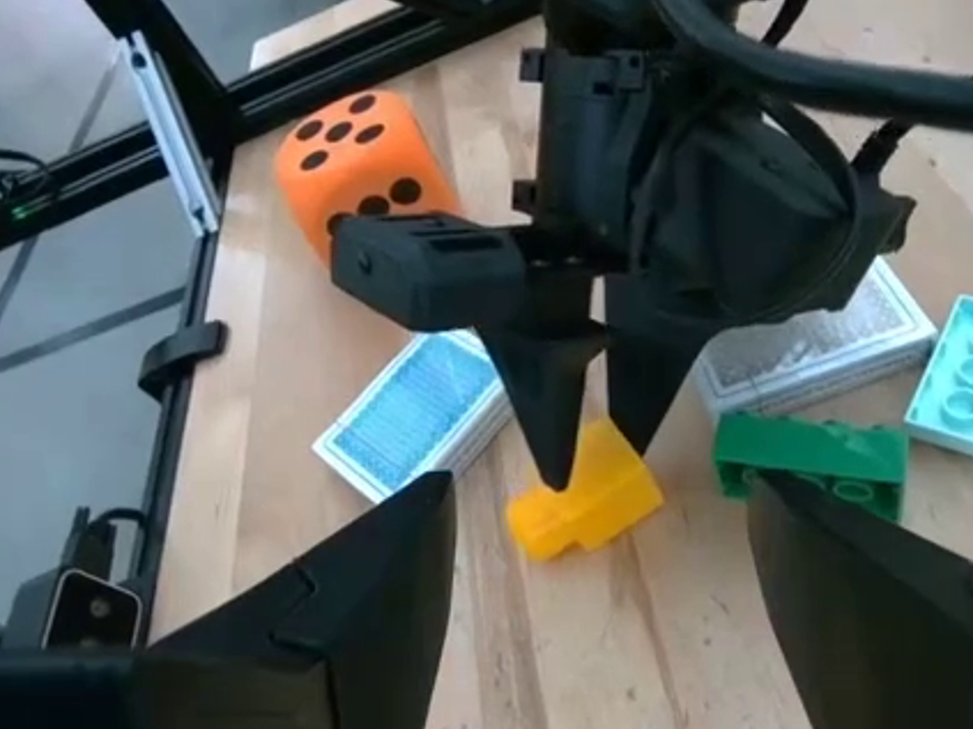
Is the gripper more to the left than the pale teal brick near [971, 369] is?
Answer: Yep
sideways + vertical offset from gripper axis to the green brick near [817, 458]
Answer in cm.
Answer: 8.8 centimeters right, then 6.2 centimeters down
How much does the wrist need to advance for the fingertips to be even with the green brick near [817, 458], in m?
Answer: 0.132 meters
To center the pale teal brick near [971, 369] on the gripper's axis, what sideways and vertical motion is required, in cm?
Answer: 15.6 centimeters right, then 4.1 centimeters down
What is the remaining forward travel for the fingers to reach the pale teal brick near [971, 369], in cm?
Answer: 16.5 centimeters
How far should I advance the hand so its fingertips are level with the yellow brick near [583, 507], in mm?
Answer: 148 millimeters
